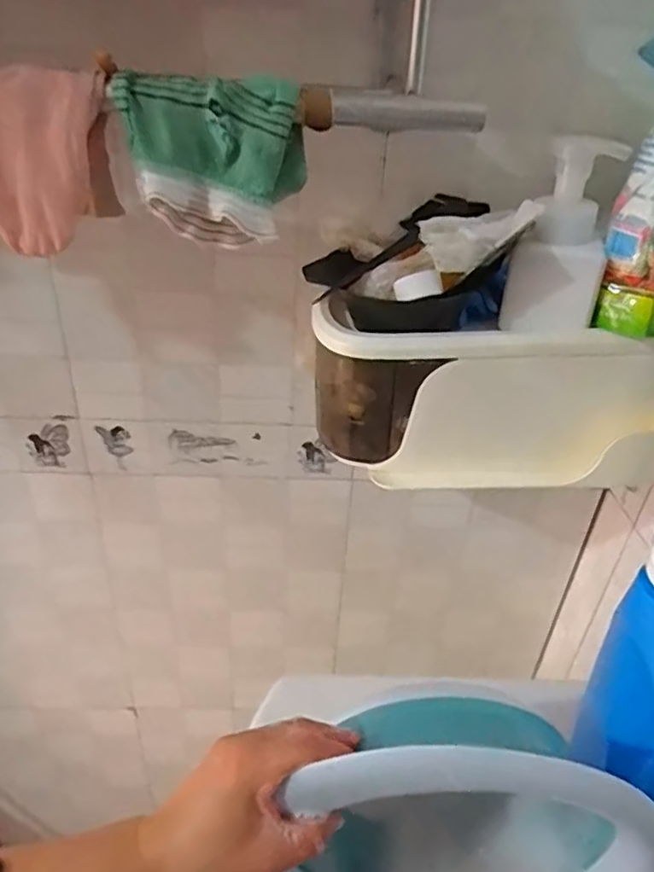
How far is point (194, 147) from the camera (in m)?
0.371
